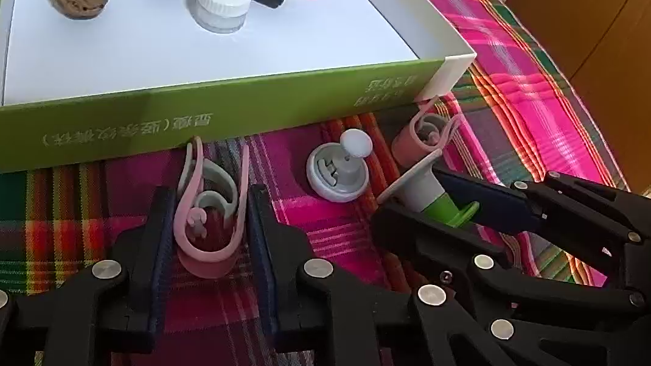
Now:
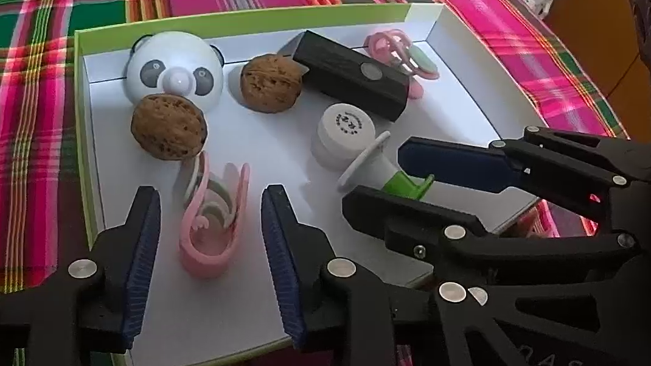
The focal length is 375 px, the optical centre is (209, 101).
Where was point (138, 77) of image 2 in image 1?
out of view
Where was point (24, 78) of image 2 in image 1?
out of view
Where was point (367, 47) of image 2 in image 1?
out of view
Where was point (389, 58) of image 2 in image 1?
out of view
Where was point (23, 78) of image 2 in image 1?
out of view
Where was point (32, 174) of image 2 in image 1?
out of view
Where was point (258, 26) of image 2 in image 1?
out of view
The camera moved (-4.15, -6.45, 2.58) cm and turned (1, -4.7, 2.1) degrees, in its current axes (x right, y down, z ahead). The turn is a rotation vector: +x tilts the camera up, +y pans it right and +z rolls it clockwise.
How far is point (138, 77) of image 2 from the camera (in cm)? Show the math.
Match in image 1: out of view, so can't triangulate
Estimated depth ≈ 16.8 cm
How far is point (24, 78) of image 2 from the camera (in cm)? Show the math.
Match in image 1: out of view, so can't triangulate
Estimated depth ≈ 19.0 cm
